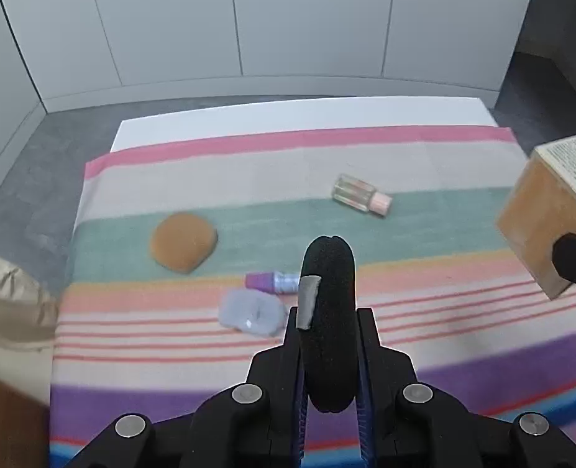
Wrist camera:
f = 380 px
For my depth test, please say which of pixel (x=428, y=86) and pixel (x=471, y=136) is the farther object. pixel (x=428, y=86)
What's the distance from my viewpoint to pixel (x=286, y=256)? 14.4 inches
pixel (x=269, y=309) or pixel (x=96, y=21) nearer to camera pixel (x=269, y=309)
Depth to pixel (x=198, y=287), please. 13.8 inches
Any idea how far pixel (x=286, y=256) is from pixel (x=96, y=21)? 46.3 inches
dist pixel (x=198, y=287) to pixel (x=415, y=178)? 10.4 inches
